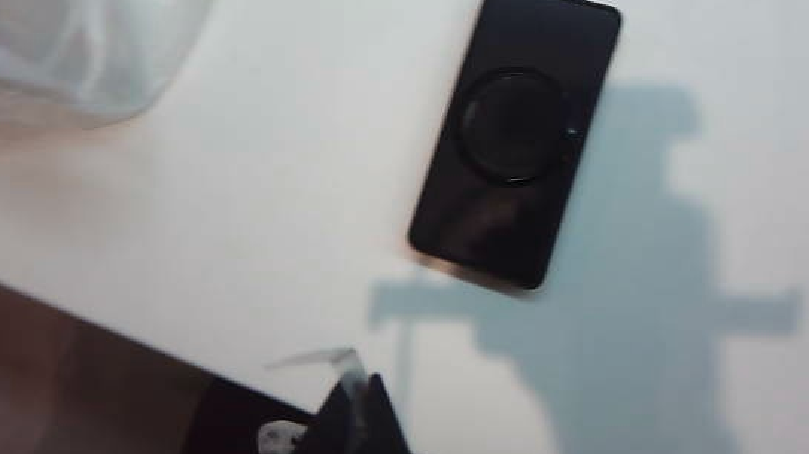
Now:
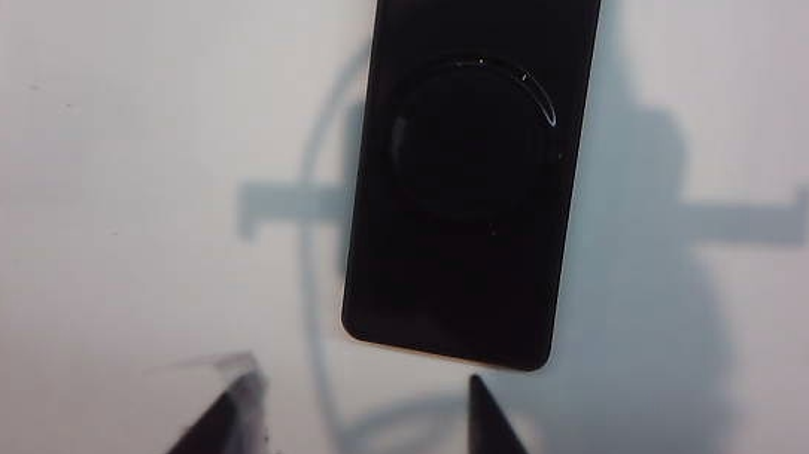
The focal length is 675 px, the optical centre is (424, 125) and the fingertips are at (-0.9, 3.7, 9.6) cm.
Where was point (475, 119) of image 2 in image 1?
[522, 108]
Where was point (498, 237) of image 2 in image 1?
[521, 188]
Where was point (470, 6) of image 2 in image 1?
[530, 39]
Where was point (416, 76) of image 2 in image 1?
[489, 77]
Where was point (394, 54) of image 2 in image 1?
[477, 62]
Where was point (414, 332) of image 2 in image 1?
[454, 248]
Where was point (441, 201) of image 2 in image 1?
[490, 158]
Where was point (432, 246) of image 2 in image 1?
[478, 189]
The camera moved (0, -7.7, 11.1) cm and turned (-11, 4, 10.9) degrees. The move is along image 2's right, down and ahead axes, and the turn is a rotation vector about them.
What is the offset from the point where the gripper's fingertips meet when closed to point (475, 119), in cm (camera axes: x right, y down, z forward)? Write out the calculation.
Same point in image 1: (522, 108)
Lens distortion: small
Without the rotation = (522, 108) rotated by (11, -4, -10.9) degrees = (459, -37)
Parallax in y = -37 - 119 = -156 px
Pixels from centre = -37 - 125 = -162 px
Depth = (focal length × move down - pixels from centre × move ahead) / parallax = (675 × (-7.7) - (-162) × 11.1) / (-156) = (-5197.5 - (-1798.2)) / (-156) = -3399.3 / (-156) = 21.8 cm
Right of the camera = (x - centre x) × depth / focal length = (475 - 424) × 21.8 / 675 = 1.6 cm
Down from the camera = (y - centre y) × depth / focal length = (119 - 125) × 21.8 / 675 = -0.2 cm
From the fingertips = (right, down, depth) - fingertips = (1.6, -0.2, 21.8) - (-0.9, 3.7, 9.6) = (2.5, -3.9, 12.2) cm
Is that point where the fingertips would close? no
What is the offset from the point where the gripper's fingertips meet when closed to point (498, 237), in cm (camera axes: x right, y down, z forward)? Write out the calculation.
Same point in image 1: (521, 188)
Lens distortion: small
Without the rotation = (521, 188) rotated by (11, -4, -10.9) degrees = (471, 44)
Parallax in y = 44 - 237 = -193 px
Pixels from centre = 44 - 125 = -81 px
Depth = (focal length × move down - pixels from centre × move ahead) / parallax = (675 × (-7.7) - (-81) × 11.1) / (-193) = (-5197.5 - (-899.1)) / (-193) = -4298.4 / (-193) = 22.3 cm
Right of the camera = (x - centre x) × depth / focal length = (498 - 424) × 22.3 / 675 = 2.4 cm
Down from the camera = (y - centre y) × depth / focal length = (237 - 125) × 22.3 / 675 = 3.7 cm
From the fingertips = (right, down, depth) - fingertips = (2.4, 3.7, 22.3) - (-0.9, 3.7, 9.6) = (3.3, 0.0, 12.7) cm
Is that point where the fingertips would close? no
